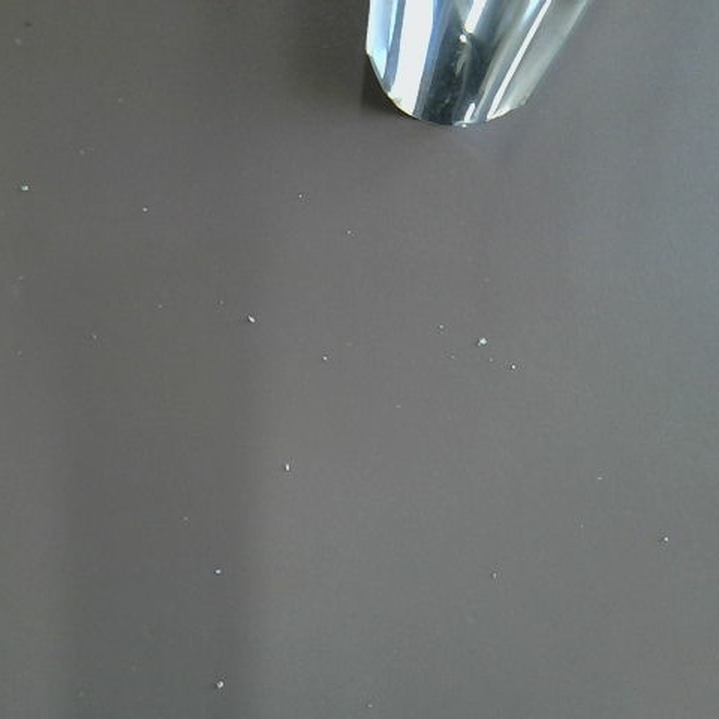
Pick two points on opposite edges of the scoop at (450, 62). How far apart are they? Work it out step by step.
True size ≈ 7.1 cm
Edge pixels: (370, 62), (550, 62)
Size in the image = 550 - 370 = 180 px
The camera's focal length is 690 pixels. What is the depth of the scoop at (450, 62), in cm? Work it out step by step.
Depth = focal length × true size / size in the image = 690 × 7.1 / 180 = 27.2 cm
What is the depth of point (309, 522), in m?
0.320
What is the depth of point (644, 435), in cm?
30.6
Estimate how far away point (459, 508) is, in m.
0.315
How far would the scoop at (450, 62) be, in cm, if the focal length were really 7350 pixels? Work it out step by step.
Depth = focal length × true size / size in the image = 7350 × 7.1 / 180 = 289.9 cm
